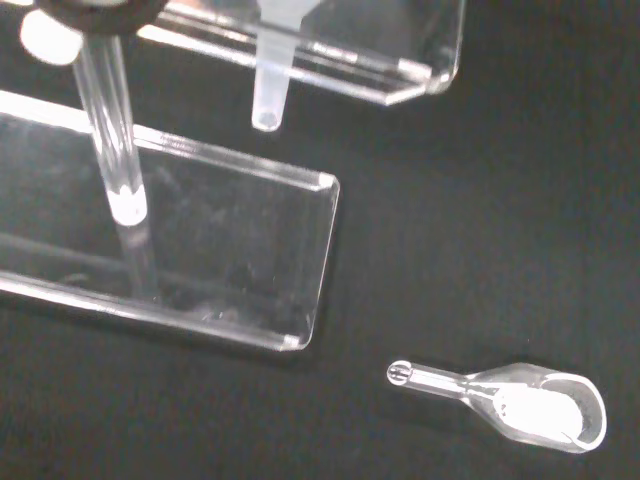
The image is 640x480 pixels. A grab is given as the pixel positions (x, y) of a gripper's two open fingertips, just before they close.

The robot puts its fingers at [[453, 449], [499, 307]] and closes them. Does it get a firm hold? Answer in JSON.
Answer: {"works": false, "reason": "slips"}

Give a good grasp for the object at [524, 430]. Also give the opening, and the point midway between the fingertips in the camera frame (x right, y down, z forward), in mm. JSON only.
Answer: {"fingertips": [[528, 464], [548, 348]], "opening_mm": 59, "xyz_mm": [105, 79, 300]}

